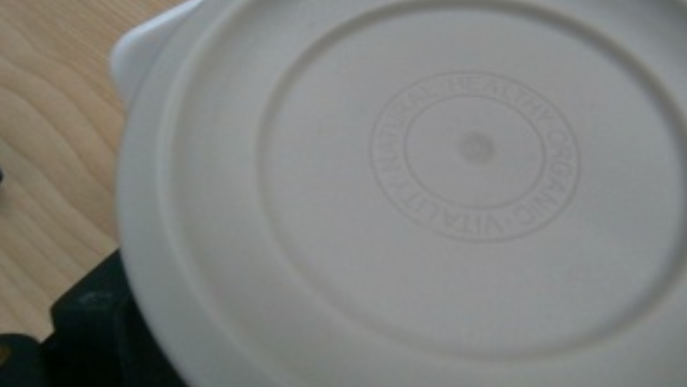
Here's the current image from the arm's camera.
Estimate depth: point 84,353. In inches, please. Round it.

3

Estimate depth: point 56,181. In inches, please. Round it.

9

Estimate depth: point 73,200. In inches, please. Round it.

9

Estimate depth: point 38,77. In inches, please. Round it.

10

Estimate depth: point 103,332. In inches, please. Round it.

3

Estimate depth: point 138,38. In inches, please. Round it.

5

